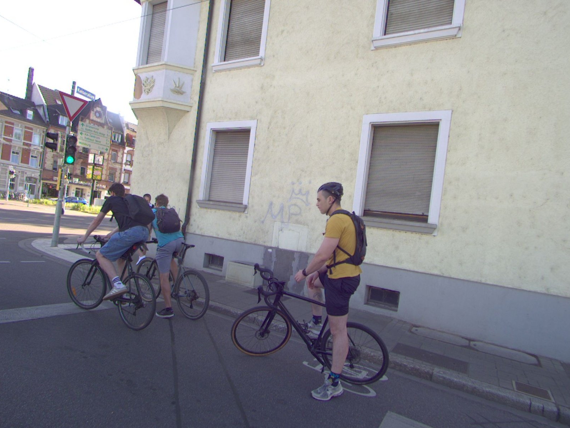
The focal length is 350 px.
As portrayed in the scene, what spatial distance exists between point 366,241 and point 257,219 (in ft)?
15.9

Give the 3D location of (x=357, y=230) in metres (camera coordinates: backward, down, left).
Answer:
(-3.29, 0.15, -0.67)

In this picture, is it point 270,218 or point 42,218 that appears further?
point 42,218

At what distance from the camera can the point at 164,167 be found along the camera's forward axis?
9.52 metres

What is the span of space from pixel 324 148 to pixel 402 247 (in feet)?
8.01

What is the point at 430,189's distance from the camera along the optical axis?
6434 mm

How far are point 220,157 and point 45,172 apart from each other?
188 ft

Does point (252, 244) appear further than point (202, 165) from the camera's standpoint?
No

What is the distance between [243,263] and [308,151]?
8.96ft

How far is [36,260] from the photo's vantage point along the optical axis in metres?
7.83

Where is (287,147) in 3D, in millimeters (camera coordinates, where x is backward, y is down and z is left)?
(-7720, -1393, -49)

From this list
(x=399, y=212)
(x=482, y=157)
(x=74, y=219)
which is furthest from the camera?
(x=74, y=219)

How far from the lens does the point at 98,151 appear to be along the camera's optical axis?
35.0ft

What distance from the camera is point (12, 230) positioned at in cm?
1230

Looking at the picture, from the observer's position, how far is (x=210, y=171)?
8.88m

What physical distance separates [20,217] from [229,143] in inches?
620

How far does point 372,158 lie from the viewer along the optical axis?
274 inches

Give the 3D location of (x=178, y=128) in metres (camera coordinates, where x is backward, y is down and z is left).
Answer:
(-9.40, -2.21, 2.88)

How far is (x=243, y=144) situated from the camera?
8.54 m

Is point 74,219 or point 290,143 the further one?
point 74,219

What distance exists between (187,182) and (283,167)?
9.43ft

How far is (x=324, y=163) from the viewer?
726 centimetres

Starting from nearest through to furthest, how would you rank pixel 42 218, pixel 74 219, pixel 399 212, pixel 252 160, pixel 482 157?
pixel 482 157
pixel 399 212
pixel 252 160
pixel 42 218
pixel 74 219
